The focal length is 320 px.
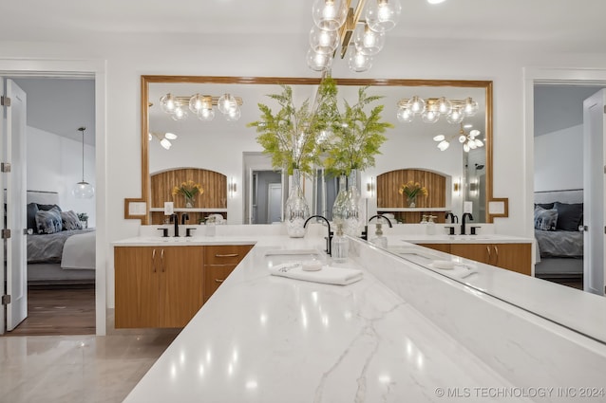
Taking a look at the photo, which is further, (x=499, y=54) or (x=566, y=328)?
(x=499, y=54)

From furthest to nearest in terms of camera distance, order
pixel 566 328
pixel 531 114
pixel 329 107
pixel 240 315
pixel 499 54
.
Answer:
pixel 329 107, pixel 499 54, pixel 240 315, pixel 531 114, pixel 566 328

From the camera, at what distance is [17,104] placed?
10.3 feet

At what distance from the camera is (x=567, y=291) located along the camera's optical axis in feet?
1.58

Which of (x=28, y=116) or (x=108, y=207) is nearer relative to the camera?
(x=108, y=207)

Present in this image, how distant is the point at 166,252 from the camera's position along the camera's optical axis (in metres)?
2.56

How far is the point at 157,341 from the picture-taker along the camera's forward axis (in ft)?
8.91

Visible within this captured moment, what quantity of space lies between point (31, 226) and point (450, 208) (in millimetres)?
6107

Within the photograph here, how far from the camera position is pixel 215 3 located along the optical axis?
2463 millimetres

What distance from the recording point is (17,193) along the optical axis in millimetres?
3095

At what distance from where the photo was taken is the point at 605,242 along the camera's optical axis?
15.9 inches

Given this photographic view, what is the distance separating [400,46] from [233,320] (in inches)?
116

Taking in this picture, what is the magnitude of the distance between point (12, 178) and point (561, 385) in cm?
403

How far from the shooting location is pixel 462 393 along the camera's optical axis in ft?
1.49

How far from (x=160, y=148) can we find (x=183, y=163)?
33 cm

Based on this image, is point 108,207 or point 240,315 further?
point 108,207

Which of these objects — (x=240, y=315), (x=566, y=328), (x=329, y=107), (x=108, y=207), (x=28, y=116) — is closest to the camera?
(x=566, y=328)

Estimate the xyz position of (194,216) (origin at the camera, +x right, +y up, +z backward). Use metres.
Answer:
(-0.96, -0.13, -2.85)

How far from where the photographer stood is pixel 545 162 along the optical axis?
483mm

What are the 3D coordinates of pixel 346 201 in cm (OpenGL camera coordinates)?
(23, 0, -169)

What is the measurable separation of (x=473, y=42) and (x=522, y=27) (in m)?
1.48

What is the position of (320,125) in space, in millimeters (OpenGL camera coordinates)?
(123, 532, -2256)

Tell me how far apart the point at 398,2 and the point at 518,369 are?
62.1 inches
